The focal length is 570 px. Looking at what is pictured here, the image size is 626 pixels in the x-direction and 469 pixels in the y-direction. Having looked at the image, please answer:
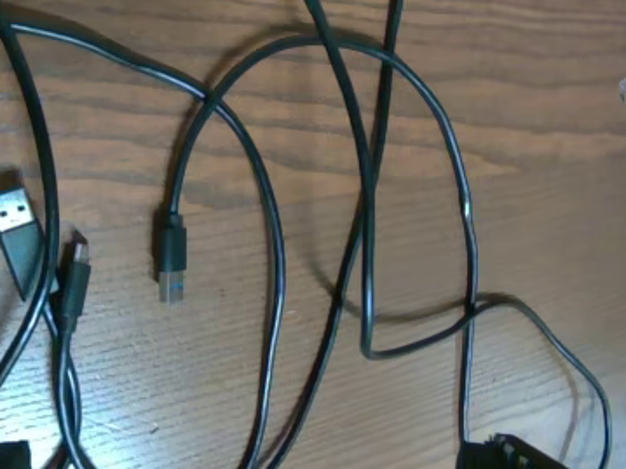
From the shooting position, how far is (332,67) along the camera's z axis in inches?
10.01

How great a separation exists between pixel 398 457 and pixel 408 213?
0.141 metres

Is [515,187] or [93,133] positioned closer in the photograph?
[93,133]

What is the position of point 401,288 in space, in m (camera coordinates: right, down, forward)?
(0.046, 0.029, 0.307)

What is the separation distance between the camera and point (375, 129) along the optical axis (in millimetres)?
281

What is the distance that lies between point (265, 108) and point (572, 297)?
269 mm

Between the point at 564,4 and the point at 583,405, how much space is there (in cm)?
27.6

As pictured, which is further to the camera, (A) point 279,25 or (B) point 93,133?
(A) point 279,25

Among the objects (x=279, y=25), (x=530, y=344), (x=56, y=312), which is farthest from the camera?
(x=530, y=344)

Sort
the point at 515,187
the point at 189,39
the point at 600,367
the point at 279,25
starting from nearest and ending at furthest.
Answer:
the point at 189,39, the point at 279,25, the point at 515,187, the point at 600,367

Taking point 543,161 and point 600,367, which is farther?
point 600,367

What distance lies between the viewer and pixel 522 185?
1.157ft

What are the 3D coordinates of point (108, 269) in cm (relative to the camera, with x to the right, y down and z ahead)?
(-8.0, 1.3, 21.3)

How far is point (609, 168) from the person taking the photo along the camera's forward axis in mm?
403

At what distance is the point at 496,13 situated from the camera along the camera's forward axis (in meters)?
0.319

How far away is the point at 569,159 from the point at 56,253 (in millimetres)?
313

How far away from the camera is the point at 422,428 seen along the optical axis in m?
0.335

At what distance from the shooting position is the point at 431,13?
0.292 m

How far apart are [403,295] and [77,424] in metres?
0.176

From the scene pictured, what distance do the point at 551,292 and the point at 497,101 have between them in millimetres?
136

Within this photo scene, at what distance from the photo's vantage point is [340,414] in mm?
295

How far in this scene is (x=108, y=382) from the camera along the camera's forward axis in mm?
219

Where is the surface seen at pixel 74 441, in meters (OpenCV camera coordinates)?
(-0.093, 0.081, 0.207)
